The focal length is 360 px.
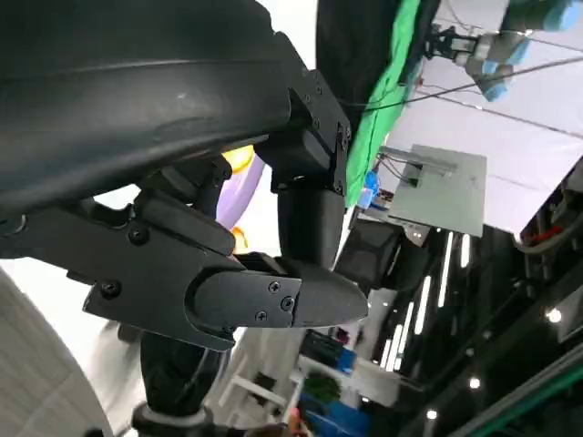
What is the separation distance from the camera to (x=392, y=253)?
2.20m

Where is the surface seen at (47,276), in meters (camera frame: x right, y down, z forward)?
(-0.160, 0.037, 0.229)

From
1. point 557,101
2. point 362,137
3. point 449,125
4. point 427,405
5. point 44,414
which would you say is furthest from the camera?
point 427,405

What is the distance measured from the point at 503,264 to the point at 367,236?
3451 mm

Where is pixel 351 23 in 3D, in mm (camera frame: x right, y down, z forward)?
(107, -385, 693)

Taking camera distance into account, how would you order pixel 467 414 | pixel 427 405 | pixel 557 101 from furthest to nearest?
pixel 427 405 > pixel 467 414 > pixel 557 101

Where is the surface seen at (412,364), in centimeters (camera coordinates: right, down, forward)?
(187.9, 235.9, 578.9)

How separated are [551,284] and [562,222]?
75.9cm

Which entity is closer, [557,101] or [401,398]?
[557,101]

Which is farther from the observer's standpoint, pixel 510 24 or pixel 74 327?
pixel 510 24

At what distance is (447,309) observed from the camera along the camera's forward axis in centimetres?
566.9

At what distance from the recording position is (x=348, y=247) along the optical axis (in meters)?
2.33

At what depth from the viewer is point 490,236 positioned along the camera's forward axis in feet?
16.92

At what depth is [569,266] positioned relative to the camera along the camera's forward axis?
362.4 cm

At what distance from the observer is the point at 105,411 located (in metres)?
0.36

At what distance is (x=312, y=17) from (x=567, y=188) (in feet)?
15.09

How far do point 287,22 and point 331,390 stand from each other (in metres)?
5.61

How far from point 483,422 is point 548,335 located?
1.18 m

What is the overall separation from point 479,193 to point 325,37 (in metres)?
1.03

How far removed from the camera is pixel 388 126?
130.6 cm

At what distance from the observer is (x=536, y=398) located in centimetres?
323.9

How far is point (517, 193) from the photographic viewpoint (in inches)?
84.56

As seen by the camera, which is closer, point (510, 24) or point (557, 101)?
point (510, 24)
